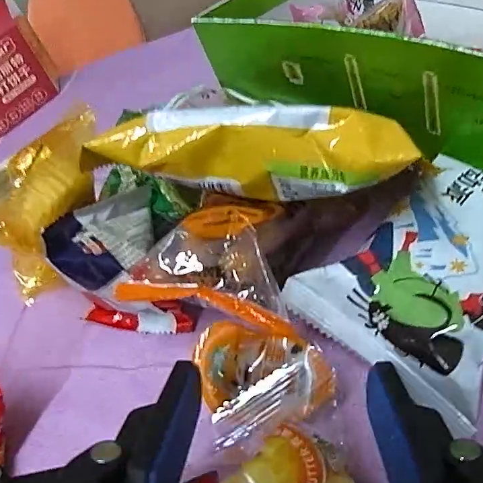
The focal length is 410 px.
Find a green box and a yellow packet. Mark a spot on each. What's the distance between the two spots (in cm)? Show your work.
Green box: at (479, 0), depth ≈ 24.8 cm
Yellow packet: at (259, 152), depth ≈ 11.2 cm
Difference in the image plane ≈ 24.1 cm
Depth difference = 24.8 - 11.2 = 13.6 cm
Straight-line distance = √(difference in the image plane² + depth difference²) = √(24.1² + 13.6²) = 27.7 cm
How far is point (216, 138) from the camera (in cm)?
11.2
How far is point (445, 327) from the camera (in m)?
0.104
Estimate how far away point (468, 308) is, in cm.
10.4
